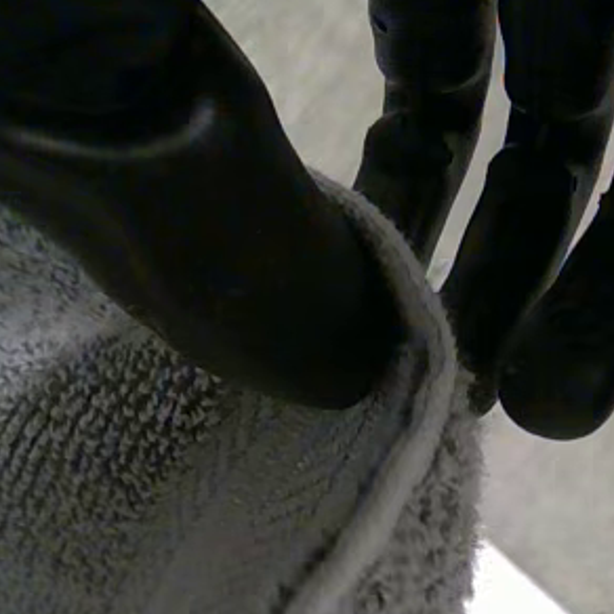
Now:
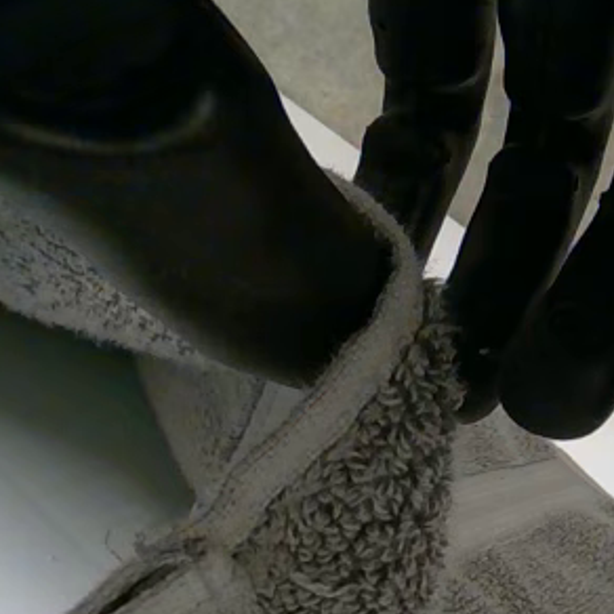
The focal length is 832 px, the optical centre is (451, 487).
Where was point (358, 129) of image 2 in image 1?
hidden
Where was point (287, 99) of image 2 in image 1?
hidden
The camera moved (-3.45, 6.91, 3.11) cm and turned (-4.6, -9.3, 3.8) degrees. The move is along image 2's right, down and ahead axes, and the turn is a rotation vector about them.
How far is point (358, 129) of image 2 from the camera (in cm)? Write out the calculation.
Same point in image 1: hidden, so can't triangulate
Estimated depth ≈ 75.3 cm
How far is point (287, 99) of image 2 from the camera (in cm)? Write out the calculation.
Same point in image 1: hidden, so can't triangulate
Estimated depth ≈ 77.3 cm
